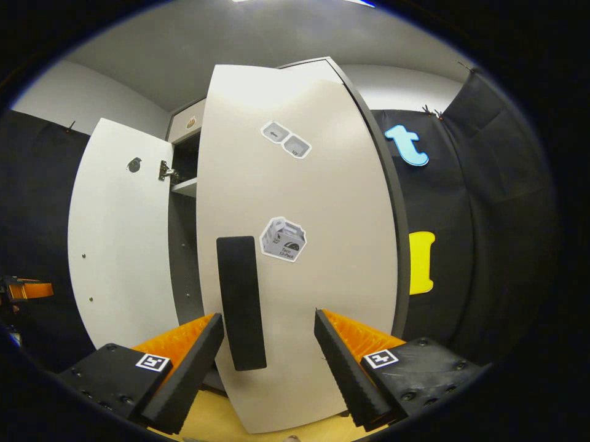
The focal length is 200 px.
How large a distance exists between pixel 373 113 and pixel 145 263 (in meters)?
1.260

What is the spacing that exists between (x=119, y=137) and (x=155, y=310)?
46.4cm

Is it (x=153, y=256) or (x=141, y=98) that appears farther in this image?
(x=141, y=98)

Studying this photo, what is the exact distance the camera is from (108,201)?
0.256 meters

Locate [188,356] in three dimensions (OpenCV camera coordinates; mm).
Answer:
(-52, 82, 69)

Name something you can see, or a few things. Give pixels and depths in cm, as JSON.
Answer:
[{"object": "cabinet", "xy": [184, 202], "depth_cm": 47.5}]

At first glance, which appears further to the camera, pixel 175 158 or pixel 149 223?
pixel 175 158

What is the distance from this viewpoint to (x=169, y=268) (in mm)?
389

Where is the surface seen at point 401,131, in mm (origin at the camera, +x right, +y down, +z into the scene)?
(578, -524, 831)

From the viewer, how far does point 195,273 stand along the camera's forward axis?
47.1cm

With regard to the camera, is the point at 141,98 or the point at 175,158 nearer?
the point at 175,158

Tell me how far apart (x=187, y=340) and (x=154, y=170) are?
466 mm

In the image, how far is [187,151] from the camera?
1.637 feet

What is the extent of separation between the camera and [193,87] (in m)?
1.559

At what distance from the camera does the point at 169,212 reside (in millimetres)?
420

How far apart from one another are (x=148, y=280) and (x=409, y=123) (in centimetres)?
132.4

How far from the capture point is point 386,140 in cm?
84.6

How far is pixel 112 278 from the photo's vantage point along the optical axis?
23.6 cm
